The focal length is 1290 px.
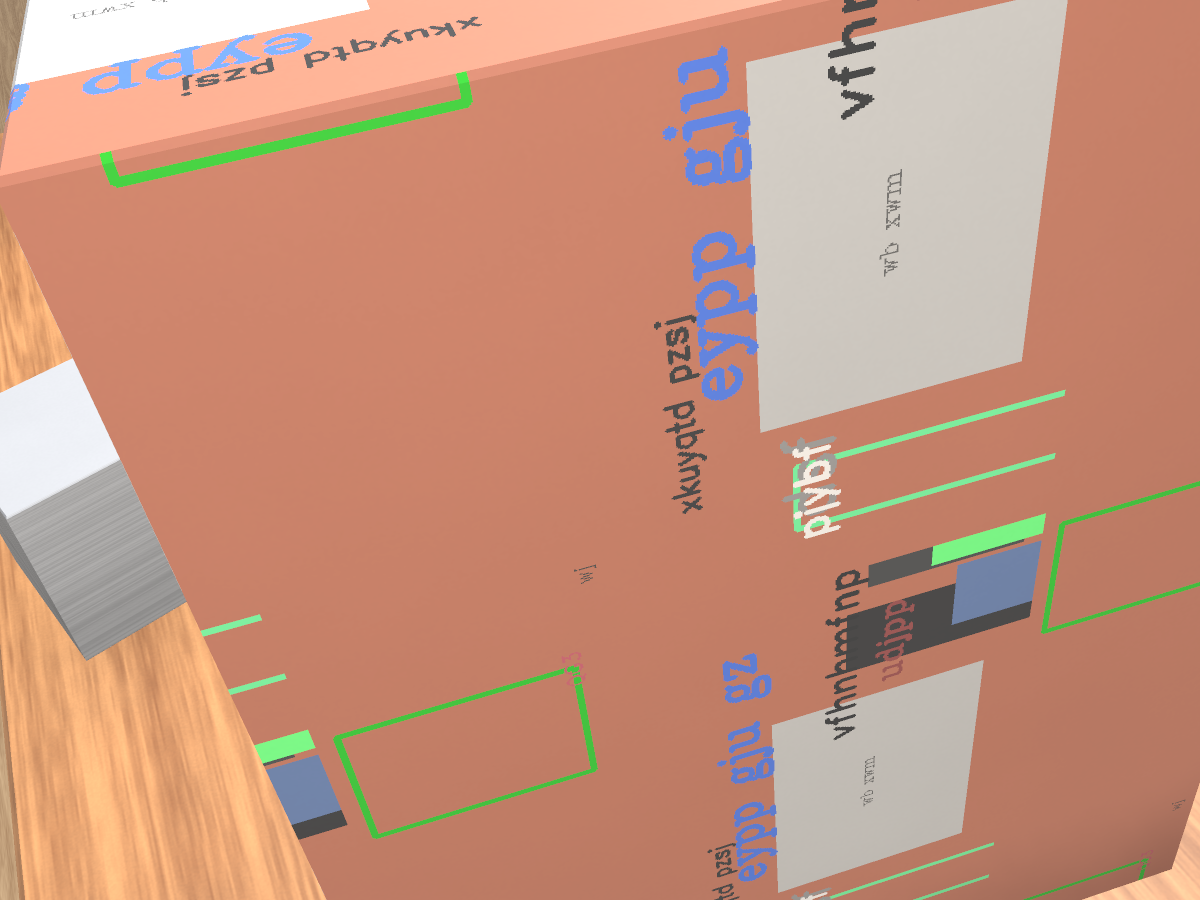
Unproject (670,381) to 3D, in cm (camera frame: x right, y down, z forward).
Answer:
(0.9, -0.8, 15.9)

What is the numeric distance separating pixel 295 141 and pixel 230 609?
64mm

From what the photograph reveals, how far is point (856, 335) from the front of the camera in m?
0.163

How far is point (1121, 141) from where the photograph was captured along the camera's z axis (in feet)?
0.512

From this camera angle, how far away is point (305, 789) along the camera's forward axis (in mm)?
187

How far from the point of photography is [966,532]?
0.633 ft

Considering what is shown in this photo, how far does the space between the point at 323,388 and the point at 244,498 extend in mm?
18

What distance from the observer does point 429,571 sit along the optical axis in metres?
0.168

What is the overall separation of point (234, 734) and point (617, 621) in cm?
19.3

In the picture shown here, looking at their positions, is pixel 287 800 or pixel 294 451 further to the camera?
pixel 287 800

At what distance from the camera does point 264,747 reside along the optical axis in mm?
179

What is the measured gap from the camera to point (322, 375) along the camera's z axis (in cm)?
14.5

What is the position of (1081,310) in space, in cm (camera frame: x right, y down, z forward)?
(6.4, -1.9, 17.1)

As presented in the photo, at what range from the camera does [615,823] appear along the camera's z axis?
214mm

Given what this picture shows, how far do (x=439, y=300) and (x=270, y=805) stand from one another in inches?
8.60

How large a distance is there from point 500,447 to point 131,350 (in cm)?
4.5

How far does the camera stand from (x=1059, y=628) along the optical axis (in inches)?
8.46

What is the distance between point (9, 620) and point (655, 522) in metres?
0.282

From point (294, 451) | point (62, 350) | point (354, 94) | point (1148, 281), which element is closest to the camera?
point (354, 94)

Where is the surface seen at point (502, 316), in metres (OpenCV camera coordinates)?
(-0.011, -0.015, 0.147)

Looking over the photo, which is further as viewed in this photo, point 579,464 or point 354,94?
point 579,464

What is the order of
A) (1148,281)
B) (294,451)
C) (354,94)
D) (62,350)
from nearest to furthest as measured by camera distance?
(354,94) → (294,451) → (1148,281) → (62,350)
